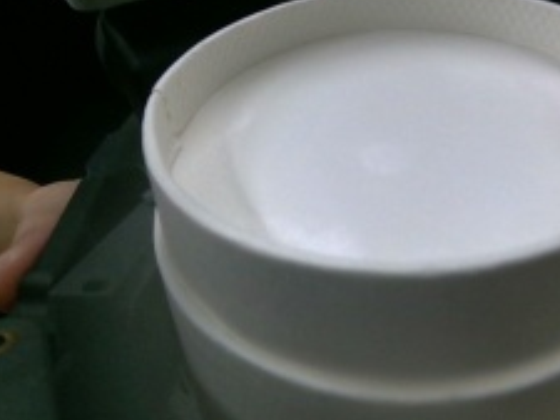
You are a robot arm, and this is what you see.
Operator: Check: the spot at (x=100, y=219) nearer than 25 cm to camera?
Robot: Yes
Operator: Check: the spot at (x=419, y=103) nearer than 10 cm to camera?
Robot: Yes
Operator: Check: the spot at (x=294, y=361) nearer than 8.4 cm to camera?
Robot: Yes
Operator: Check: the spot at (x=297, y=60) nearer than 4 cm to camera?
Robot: No
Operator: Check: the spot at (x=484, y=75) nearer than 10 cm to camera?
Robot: Yes
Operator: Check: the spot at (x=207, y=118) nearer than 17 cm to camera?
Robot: Yes
